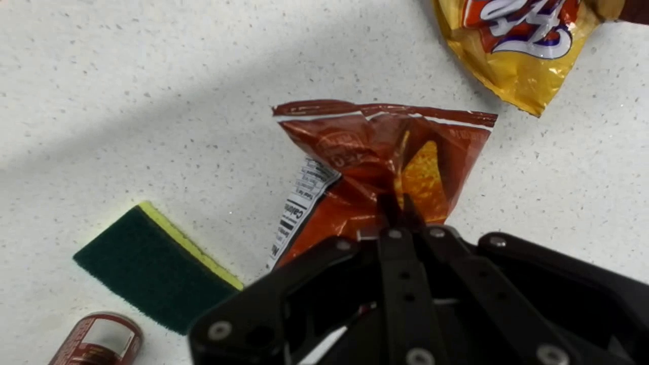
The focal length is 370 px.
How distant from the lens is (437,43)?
0.23 meters

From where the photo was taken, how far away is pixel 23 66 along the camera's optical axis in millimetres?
226

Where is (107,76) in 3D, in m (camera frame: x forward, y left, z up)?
(0.230, 0.136, 0.066)

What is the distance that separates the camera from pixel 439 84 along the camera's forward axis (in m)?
0.24

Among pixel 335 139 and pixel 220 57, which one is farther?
pixel 220 57

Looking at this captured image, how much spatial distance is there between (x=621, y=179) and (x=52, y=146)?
15.80 inches

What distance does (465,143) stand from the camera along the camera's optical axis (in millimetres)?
160

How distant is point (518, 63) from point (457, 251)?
144 millimetres

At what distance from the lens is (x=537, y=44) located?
0.664 feet

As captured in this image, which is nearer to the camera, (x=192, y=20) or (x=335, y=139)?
(x=335, y=139)

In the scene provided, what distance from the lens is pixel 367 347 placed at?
83 mm

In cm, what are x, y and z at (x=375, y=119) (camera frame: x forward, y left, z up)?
(15.6, -2.0, 2.6)

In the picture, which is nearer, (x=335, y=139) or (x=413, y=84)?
(x=335, y=139)

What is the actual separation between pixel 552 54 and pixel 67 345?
38.5 centimetres

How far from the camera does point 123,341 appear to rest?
0.30 meters

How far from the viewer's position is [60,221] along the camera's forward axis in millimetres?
276

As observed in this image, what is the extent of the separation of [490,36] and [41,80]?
26.9 cm
